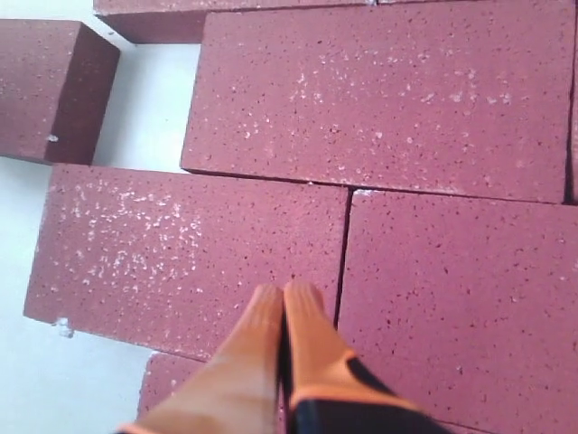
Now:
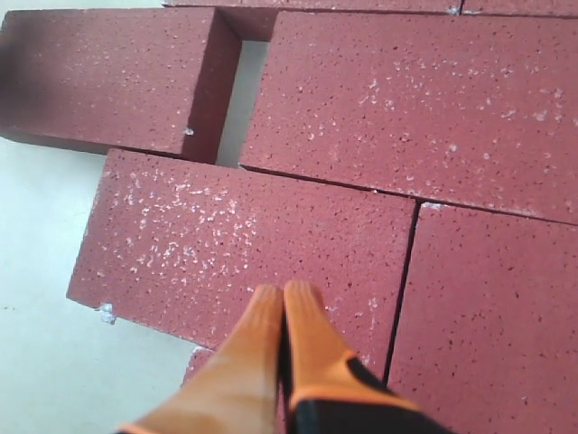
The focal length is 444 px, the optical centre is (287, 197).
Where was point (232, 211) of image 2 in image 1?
[177, 214]
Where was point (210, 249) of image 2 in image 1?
[159, 254]
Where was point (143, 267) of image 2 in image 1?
[94, 278]
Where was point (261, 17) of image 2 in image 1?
[191, 20]
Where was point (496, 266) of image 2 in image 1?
[425, 244]
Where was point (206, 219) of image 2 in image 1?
[152, 225]
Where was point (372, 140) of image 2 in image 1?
[304, 134]
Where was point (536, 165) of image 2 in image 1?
[455, 144]
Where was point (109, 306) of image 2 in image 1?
[65, 320]
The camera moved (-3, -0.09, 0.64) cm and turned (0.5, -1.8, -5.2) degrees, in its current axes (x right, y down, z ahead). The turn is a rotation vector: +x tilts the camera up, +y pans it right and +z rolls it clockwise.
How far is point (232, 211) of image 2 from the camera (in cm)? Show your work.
Match in image 1: (177, 214)
Lens distortion: small
With the camera's turn undone = (177, 214) rotated by (-0.5, 1.8, 5.2) degrees = (190, 208)
Disparity in x = 190 - 232 = -42 px
Pixels from centre = 190 - 287 = -97 px
Depth = (focal length · move right - pixels from centre · move ahead) / disparity = (444 · (-3) - (-97) · 0.64) / (-42) = (-1332 - (-62.08)) / (-42) = -1269.92 / (-42) = 30.2 cm
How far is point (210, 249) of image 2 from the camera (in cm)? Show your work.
Match in image 1: (159, 254)
Lens distortion: small
With the camera's turn undone = (159, 254) rotated by (-0.5, 1.8, 5.2) degrees = (169, 246)
Disparity in x = 169 - 210 = -41 px
Pixels from centre = 169 - 287 = -118 px
Depth = (focal length · move right - pixels from centre · move ahead) / disparity = (444 · (-3) - (-118) · 0.64) / (-41) = (-1332 - (-75.52)) / (-41) = -1256.48 / (-41) = 30.6 cm
